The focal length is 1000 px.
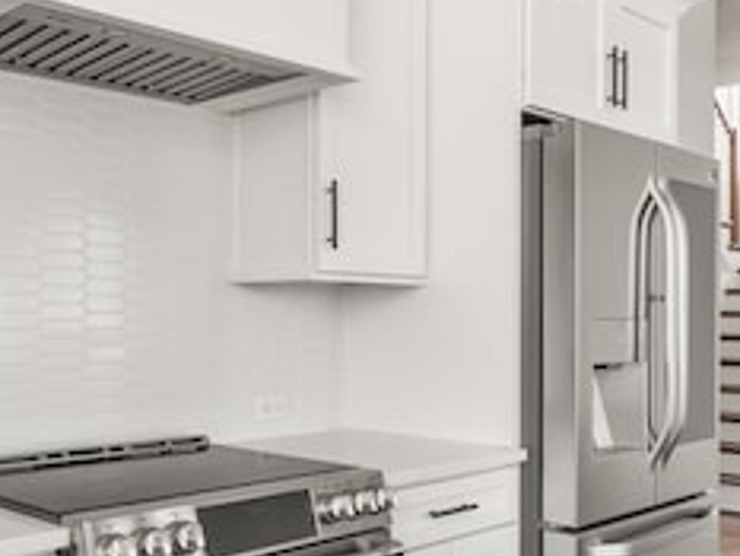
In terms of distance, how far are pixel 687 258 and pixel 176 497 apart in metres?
1.89

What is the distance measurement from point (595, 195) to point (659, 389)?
619mm

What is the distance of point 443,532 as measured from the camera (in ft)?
8.27

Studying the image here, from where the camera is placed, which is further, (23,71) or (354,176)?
(354,176)

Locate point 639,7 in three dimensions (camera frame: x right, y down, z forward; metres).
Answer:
(0.83, -0.83, 3.39)

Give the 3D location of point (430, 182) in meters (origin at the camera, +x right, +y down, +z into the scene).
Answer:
(0.16, -0.27, 3.00)

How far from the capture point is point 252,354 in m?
2.95

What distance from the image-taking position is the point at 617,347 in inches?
112

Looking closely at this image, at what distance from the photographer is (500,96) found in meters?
2.87

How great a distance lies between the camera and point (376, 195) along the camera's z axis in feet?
9.34

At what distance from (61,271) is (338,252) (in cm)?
75

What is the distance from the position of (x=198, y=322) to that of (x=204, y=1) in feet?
3.22

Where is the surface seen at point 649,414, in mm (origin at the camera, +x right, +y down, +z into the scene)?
(789, 402, 2972)

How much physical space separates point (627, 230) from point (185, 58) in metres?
1.33

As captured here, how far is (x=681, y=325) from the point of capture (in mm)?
3095

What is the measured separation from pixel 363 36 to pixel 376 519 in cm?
136

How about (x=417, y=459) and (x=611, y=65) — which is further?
(x=611, y=65)

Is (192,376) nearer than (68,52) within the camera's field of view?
No

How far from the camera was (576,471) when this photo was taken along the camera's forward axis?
8.92ft

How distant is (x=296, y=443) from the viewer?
2.88 m

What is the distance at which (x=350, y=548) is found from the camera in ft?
6.92
